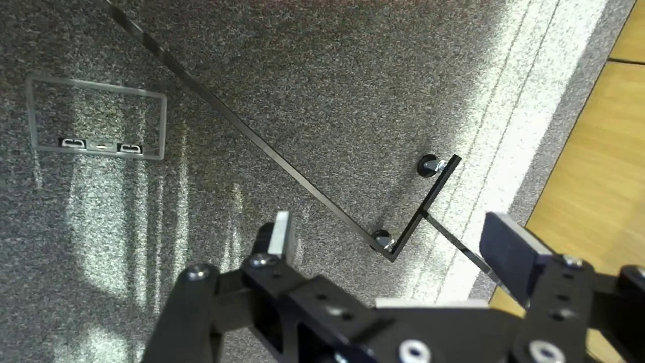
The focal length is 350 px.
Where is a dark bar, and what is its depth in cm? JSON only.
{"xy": [455, 159], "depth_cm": 127.9}
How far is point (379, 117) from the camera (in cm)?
128.5
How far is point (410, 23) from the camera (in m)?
1.17
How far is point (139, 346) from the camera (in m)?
1.39
